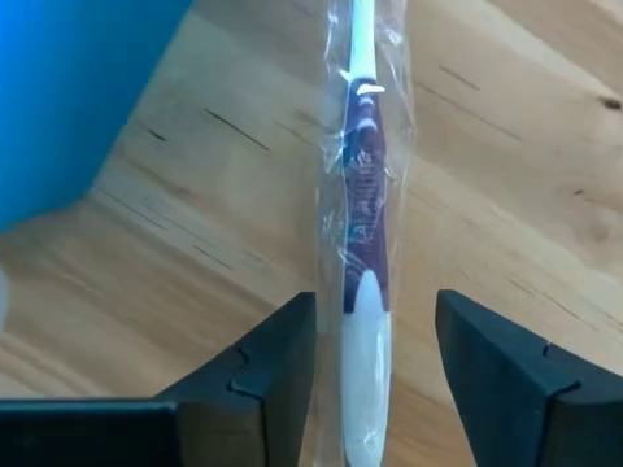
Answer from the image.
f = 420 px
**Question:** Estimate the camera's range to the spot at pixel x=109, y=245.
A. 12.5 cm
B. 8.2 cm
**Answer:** A. 12.5 cm

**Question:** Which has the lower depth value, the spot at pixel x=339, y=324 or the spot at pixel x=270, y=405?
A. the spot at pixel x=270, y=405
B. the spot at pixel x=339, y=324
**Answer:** A. the spot at pixel x=270, y=405

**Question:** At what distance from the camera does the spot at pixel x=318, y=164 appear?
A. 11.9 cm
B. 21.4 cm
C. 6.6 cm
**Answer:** A. 11.9 cm

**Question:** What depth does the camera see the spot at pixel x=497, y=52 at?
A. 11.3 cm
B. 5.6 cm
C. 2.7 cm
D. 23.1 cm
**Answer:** A. 11.3 cm

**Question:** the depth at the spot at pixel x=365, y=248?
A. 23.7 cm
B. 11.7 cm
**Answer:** B. 11.7 cm

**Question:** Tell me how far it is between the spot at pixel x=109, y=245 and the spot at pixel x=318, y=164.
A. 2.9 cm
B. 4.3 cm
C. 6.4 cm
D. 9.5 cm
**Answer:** C. 6.4 cm

